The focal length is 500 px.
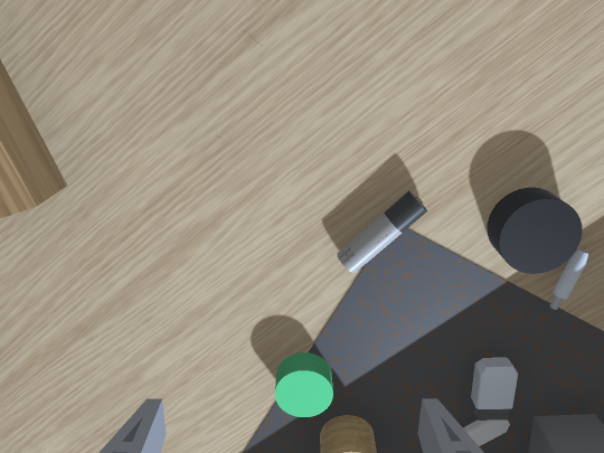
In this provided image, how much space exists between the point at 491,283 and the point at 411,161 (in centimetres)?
11.0

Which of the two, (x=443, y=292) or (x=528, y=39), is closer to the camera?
(x=528, y=39)

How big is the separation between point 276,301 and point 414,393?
0.444 ft

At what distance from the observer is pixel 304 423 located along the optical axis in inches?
16.17

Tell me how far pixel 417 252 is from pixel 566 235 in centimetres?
9.4

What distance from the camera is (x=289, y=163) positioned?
1.088 feet

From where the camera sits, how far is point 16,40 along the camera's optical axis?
0.304 m

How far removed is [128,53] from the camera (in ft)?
1.006

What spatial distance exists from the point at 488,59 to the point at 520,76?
0.077ft

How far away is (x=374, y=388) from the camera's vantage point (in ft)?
1.304

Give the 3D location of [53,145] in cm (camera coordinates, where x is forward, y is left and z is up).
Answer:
(32.8, 16.1, 5.2)

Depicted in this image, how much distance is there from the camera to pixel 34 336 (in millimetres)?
382

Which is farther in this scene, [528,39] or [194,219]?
[194,219]

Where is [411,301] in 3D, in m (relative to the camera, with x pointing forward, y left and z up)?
(0.368, -0.080, -0.055)

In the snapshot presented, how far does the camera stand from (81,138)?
0.326 m

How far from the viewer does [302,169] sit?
0.333 m
